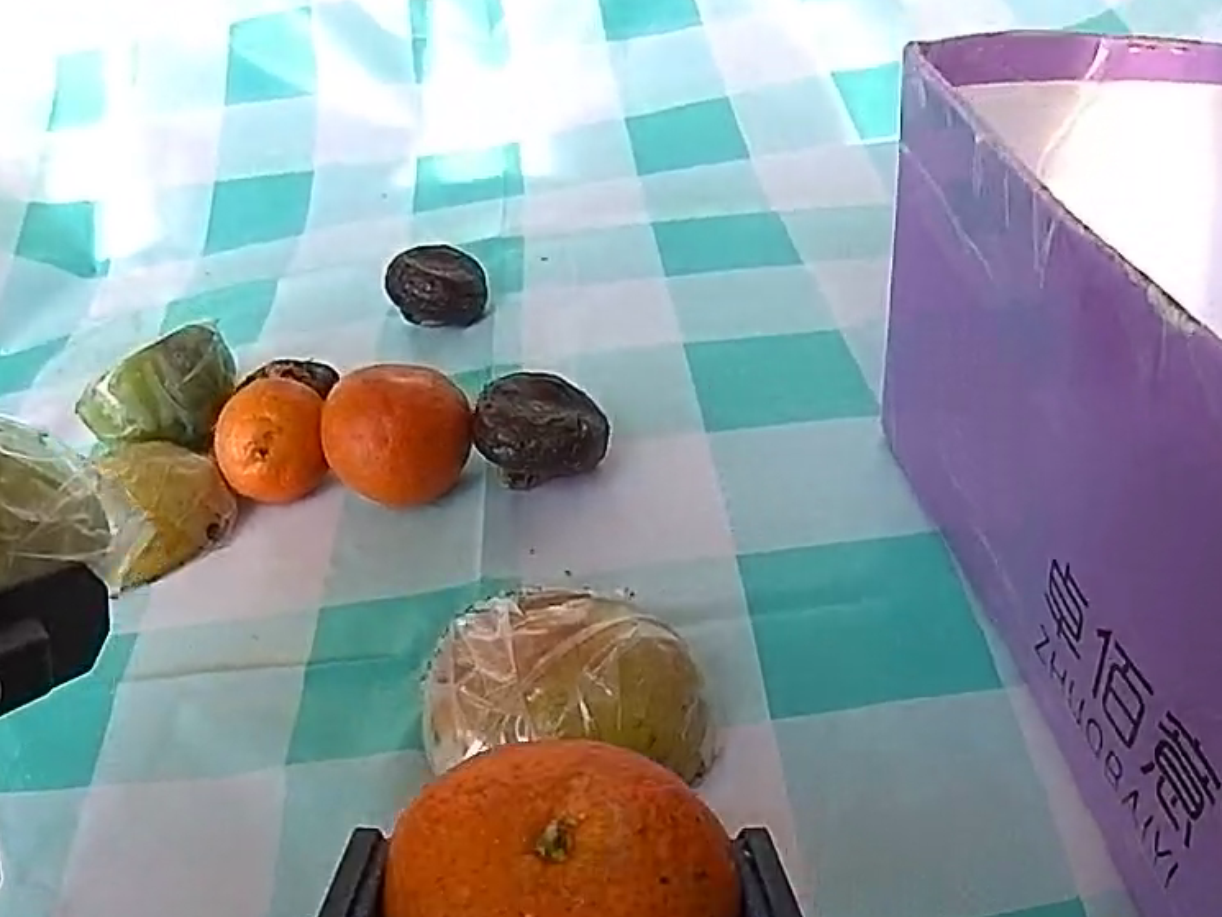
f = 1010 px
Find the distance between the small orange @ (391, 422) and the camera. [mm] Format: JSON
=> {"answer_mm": 276}
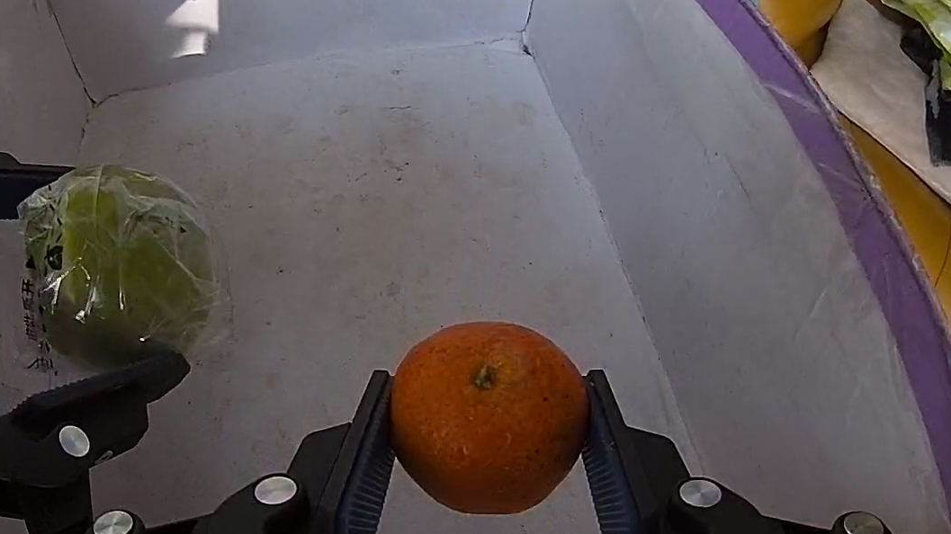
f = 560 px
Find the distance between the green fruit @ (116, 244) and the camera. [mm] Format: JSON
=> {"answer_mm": 111}
